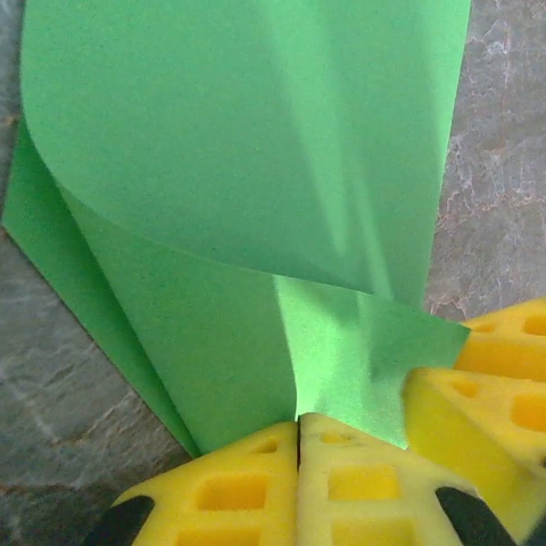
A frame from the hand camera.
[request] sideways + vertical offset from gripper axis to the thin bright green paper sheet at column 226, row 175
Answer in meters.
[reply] Left: 0.014 m, then up: 0.053 m.
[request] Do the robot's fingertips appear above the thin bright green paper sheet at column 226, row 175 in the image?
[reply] No.
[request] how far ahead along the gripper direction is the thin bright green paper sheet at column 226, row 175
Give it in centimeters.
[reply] Approx. 1.0 cm.
